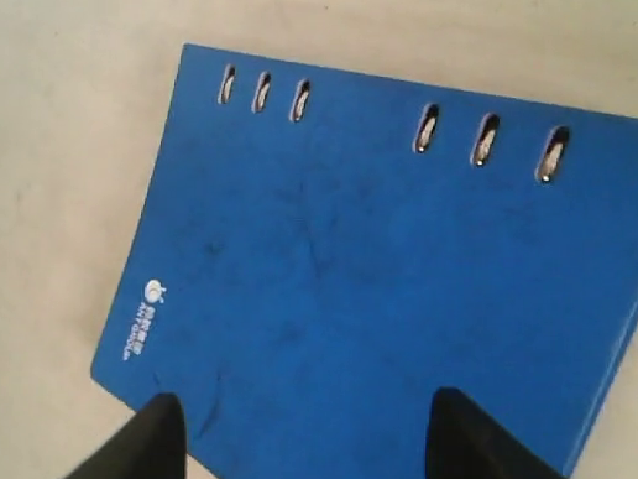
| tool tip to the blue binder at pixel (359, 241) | 9 centimeters |
